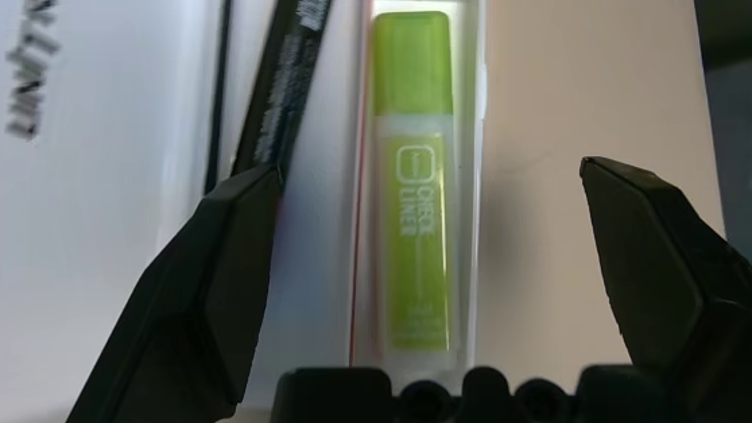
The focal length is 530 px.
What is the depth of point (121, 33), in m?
0.151
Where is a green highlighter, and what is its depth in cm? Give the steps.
Pixel: (414, 178)
Endpoints: (376, 194), (453, 192)
Size in the image = √((453 - 376)² + (194 - 192)²) = 77 px
Physical size ≈ 2.4 cm
Depth = focal length × physical size / size in the image = 530 × 2.4 / 77 = 16.5 cm
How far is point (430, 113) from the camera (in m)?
0.167
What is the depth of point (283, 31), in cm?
17.0
